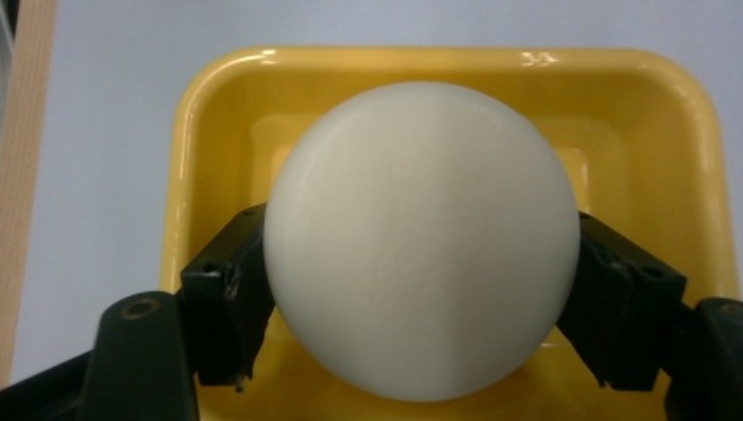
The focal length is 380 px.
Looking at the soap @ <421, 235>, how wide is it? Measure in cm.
Approximately 5.6 cm.
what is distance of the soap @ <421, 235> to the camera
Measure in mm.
Depth: 64 mm.
